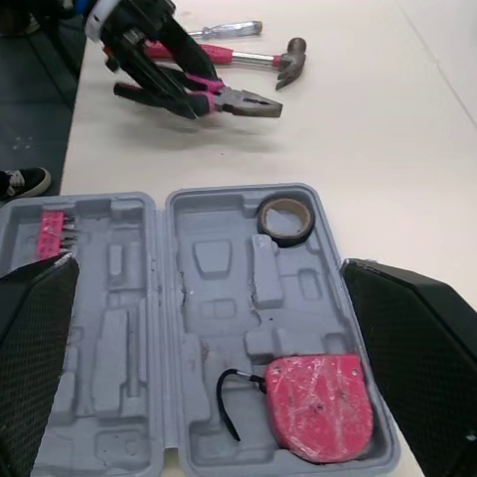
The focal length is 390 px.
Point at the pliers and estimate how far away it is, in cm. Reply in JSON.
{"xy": [208, 96], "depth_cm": 34.2}
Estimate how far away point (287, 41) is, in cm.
44.5
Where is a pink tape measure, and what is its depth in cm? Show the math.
Location: (320, 411)
Edges: (291, 357), (297, 455)
Apparent span = sqrt((297 - 291)^2 + (455 - 357)^2) = 98 px
Actual span ≈ 5.3 cm
Distance = focal length * actual span / apparent span = 390 * 5.3 / 98 = 21.1 cm
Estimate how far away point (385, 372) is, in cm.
8.3
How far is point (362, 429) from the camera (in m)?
0.211
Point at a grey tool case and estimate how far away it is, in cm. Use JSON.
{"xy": [188, 295], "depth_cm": 27.2}
